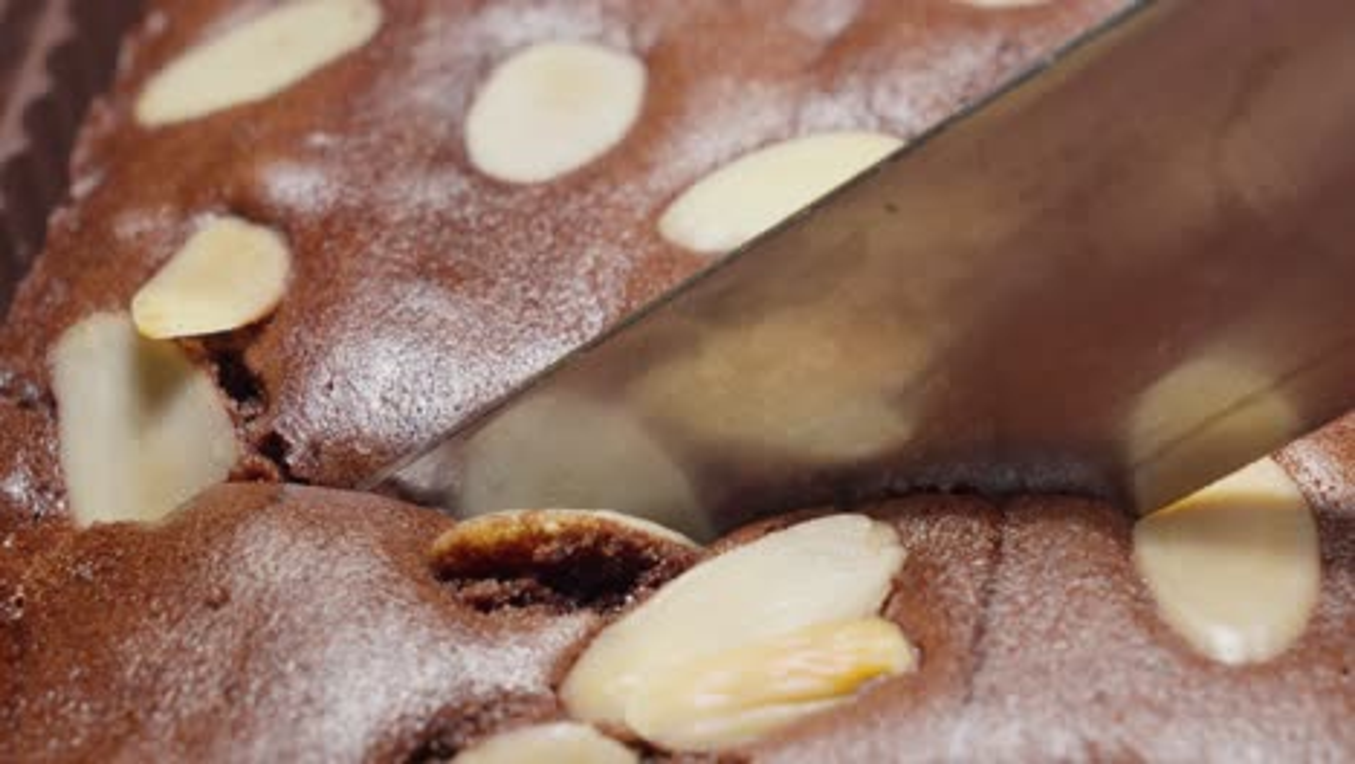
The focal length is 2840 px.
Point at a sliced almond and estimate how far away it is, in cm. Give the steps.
Position in the image: (733, 623)
Endpoints: (571, 713), (896, 536)
Apparent size = √((896 - 571)² + (713 - 536)²) = 370 px
True size ≈ 1.9 cm
Depth = focal length × true size / apparent size = 2840 × 1.9 / 370 = 14.6 cm
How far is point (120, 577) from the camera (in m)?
0.153
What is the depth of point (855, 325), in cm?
14.9
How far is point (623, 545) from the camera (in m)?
0.152
